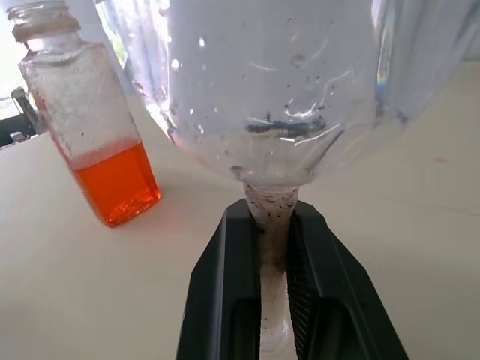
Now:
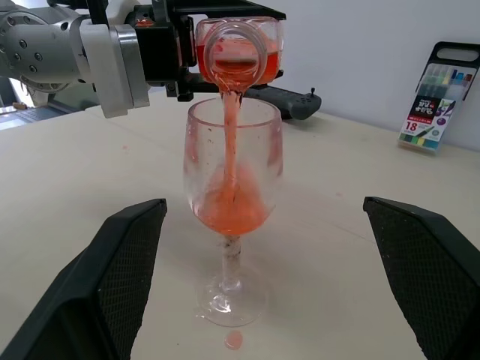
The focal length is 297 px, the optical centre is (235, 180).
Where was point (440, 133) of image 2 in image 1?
out of view
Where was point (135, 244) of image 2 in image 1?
on the gripper
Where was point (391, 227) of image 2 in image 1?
on the gripper
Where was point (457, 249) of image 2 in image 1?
on the gripper
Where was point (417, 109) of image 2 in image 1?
out of view
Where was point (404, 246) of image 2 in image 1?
on the gripper
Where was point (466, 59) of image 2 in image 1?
out of view
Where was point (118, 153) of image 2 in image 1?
hidden
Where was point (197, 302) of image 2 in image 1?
out of view
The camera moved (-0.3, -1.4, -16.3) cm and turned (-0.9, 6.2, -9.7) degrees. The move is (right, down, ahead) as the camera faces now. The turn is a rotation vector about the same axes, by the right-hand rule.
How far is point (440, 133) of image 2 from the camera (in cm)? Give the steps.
Same point in image 1: out of view, so can't triangulate
Estimated depth ≈ 50.9 cm
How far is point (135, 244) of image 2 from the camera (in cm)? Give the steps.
Same point in image 1: it moves with the camera, so can't triangulate
Estimated depth ≈ 7.5 cm
